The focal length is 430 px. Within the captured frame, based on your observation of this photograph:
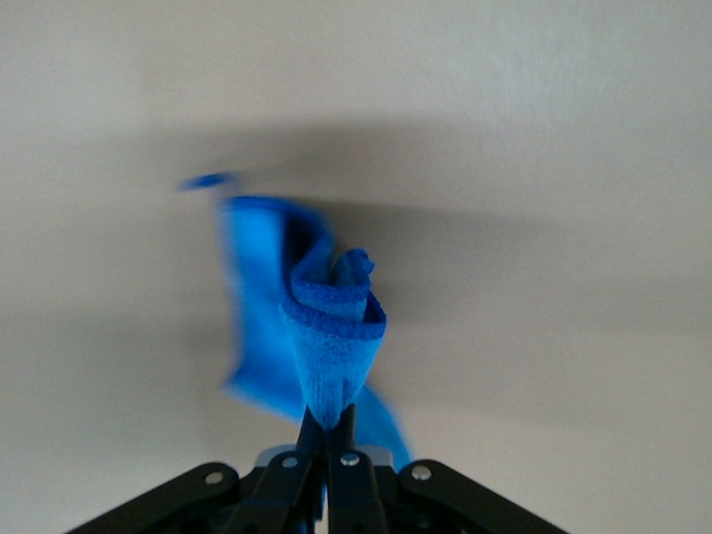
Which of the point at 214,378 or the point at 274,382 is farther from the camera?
the point at 214,378

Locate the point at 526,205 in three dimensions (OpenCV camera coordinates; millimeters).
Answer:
(98, -37, 252)

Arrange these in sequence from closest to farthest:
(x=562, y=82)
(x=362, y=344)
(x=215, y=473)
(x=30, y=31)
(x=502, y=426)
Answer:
1. (x=215, y=473)
2. (x=362, y=344)
3. (x=562, y=82)
4. (x=30, y=31)
5. (x=502, y=426)

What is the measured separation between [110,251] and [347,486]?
26.1 centimetres

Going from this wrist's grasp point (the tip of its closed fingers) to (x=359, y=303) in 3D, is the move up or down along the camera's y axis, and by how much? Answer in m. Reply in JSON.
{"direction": "up", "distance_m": 0.048}

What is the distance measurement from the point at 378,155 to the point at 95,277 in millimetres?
216

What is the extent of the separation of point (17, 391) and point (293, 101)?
324mm

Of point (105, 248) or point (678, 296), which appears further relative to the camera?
point (105, 248)

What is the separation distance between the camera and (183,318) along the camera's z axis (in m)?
0.30

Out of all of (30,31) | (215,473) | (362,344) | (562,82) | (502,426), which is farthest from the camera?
(502,426)

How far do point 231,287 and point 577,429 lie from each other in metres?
0.26

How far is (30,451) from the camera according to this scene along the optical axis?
0.37 m

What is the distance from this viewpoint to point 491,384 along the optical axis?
0.29 meters

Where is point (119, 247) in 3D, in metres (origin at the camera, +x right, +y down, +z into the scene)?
(-0.162, -0.014, 0.290)

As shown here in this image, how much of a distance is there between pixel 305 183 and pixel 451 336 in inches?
5.39

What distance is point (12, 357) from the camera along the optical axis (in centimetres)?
33.4

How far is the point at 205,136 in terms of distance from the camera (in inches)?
10.14

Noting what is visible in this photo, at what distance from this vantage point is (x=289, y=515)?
0.09 m

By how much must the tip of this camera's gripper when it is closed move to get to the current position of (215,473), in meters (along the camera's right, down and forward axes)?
(-0.026, -0.008, -0.055)

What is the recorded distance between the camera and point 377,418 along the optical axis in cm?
29.6

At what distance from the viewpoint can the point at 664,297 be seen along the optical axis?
0.26 m

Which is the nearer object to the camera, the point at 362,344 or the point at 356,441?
the point at 362,344

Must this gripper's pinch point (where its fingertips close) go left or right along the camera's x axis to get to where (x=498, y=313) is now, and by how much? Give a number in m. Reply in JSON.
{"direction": "right", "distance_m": 0.101}

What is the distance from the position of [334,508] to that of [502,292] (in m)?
0.21

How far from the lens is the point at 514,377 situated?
29.2cm

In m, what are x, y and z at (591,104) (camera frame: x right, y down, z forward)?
(0.125, -0.089, 0.229)

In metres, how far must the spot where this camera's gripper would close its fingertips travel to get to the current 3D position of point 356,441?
0.11
